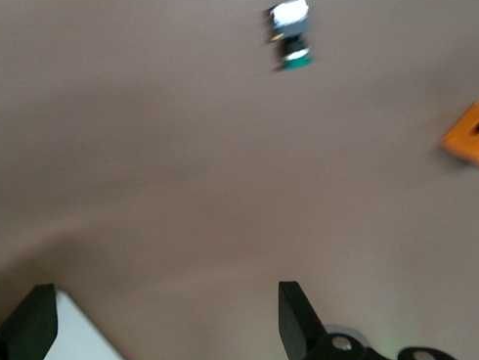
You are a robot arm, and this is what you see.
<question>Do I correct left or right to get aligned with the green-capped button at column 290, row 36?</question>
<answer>right</answer>
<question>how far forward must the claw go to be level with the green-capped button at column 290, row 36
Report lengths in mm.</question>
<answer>approx. 308 mm</answer>
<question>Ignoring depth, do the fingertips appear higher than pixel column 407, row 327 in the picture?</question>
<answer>yes</answer>
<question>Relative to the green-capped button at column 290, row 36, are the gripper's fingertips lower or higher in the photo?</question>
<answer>lower</answer>
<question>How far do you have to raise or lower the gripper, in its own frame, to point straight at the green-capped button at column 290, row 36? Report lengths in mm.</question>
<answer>162 mm up</answer>
